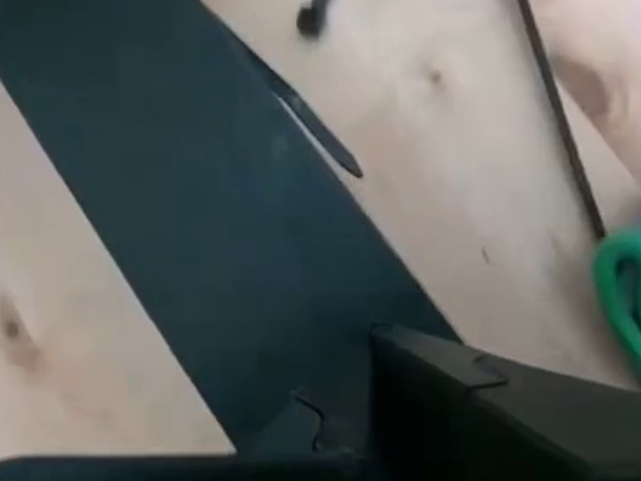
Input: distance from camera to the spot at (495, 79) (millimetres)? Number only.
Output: 170
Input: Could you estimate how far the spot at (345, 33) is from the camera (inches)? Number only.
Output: 7.0
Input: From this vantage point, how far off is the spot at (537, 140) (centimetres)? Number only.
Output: 16.6
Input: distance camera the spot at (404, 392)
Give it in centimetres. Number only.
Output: 8.1
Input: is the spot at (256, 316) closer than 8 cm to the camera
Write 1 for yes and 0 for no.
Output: 0
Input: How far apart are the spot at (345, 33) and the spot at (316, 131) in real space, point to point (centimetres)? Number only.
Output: 3.3
